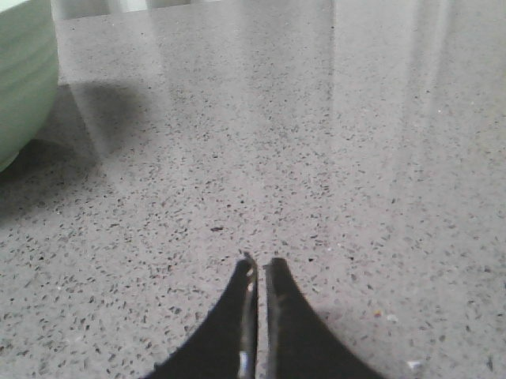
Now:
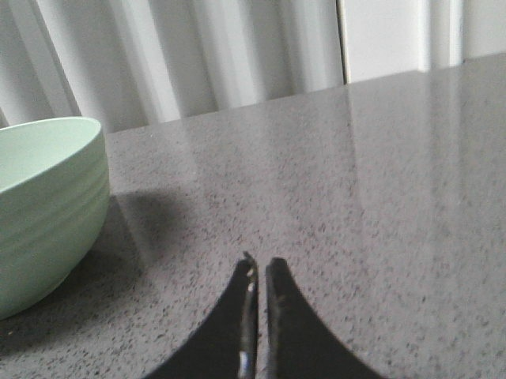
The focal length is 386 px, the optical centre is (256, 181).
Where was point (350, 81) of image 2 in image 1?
out of view
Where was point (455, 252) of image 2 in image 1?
[430, 157]
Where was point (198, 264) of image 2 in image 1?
[159, 158]
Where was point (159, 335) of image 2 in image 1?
[112, 226]
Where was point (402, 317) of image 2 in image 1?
[369, 216]
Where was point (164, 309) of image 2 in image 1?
[119, 200]
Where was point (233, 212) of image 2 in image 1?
[201, 108]
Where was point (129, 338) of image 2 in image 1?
[78, 226]
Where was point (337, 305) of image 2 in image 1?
[304, 202]
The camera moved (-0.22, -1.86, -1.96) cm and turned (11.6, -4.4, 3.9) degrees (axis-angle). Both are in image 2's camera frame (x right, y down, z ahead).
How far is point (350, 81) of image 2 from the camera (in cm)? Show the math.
In image 1: out of view, so can't triangulate
Estimated depth ≈ 63.3 cm
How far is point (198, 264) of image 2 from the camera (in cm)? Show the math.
In image 1: (159, 158)
Lens distortion: small
Corrected for the turn = (159, 158) rotated by (-11.6, 4.4, -3.9) degrees = (191, 242)
Shift in y = 242 - 264 = -22 px
Pixels from centre = 242 - 181 = 61 px
Depth = (focal length * move down - pixels from centre * move ahead) / shift = (386 * (-1.86) - 61 * (-1.96)) / (-22) = (-717.96 - (-119.56)) / (-22) = -598.4 / (-22) = 27.2 cm
